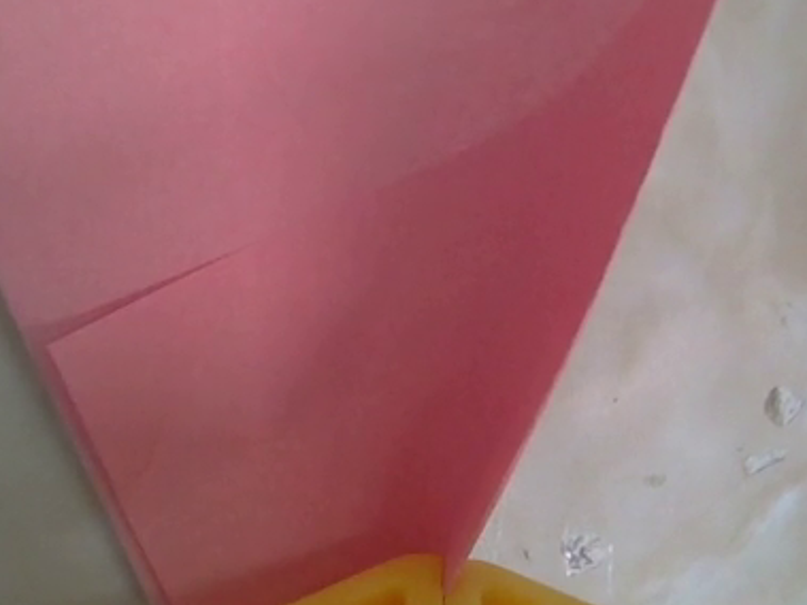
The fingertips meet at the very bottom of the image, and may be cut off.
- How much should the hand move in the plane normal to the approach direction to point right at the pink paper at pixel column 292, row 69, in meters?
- 0.017 m to the left / 0.054 m up
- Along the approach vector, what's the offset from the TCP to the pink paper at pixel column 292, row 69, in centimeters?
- 2.5 cm
